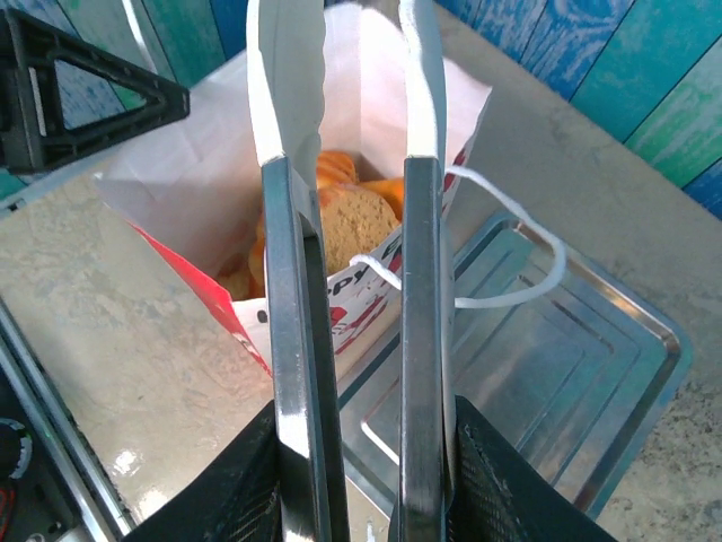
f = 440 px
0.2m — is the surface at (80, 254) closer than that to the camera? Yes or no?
No
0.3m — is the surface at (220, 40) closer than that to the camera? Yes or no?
No
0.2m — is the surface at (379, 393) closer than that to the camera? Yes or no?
No
